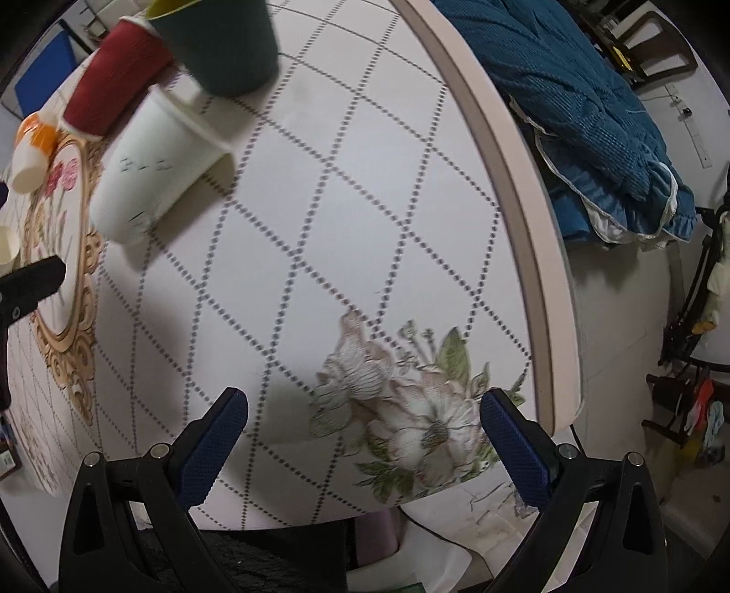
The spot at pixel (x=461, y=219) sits 6.3 inches from the camera.
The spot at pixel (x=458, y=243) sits 6.4 inches from the camera.
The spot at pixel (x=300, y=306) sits 6.4 inches from the camera.
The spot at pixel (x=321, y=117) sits 6.0 inches from the camera.
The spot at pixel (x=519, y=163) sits 6.2 inches from the camera.
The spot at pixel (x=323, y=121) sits 6.0 inches from the camera.
